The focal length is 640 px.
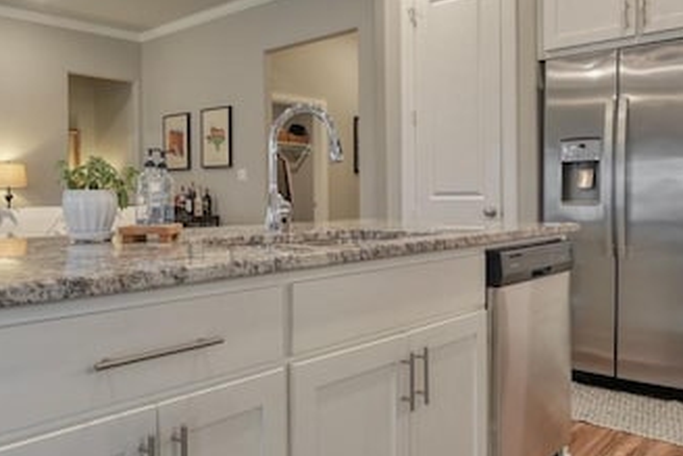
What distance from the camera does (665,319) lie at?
127 inches

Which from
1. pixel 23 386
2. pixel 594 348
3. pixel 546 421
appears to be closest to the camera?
pixel 23 386

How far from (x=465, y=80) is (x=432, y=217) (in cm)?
84

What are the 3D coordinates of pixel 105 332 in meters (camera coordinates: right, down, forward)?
(-0.38, 0.17, 1.01)

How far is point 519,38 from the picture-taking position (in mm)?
3549

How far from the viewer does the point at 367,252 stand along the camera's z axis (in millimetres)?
1491

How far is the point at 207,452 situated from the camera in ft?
3.83

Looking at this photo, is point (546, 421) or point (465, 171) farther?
point (465, 171)

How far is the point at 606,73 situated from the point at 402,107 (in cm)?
119

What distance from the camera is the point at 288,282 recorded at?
1.32 m

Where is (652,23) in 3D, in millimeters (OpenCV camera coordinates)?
(1491, -991, 3196)

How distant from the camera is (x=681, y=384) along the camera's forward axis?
3.22 m

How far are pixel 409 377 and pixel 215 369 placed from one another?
2.04 feet

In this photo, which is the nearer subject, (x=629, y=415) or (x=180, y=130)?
(x=629, y=415)

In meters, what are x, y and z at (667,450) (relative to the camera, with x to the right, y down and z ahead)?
(1.25, 0.86, 2.64)

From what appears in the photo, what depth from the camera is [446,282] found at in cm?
180

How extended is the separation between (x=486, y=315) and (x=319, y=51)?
5404 millimetres

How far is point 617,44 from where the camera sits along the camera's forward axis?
3309 mm

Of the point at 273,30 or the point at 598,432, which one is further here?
the point at 273,30

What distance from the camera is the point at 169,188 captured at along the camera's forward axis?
1732 mm

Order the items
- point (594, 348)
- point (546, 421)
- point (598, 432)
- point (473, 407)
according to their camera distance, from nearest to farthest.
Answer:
point (473, 407) → point (546, 421) → point (598, 432) → point (594, 348)

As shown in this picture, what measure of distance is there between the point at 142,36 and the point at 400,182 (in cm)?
436

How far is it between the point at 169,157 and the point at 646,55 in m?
4.82
